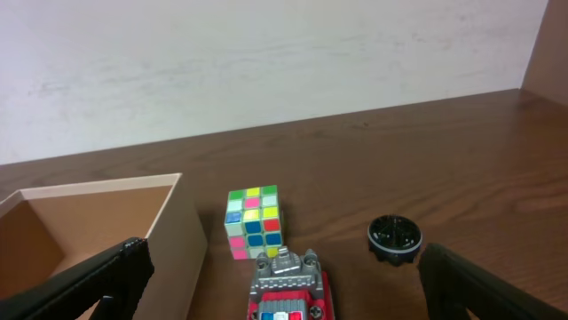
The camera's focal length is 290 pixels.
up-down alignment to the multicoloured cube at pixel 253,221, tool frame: Down: 10.1 centimeters.
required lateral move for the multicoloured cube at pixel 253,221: Left.
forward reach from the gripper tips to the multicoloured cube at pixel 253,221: 15.8 centimeters.
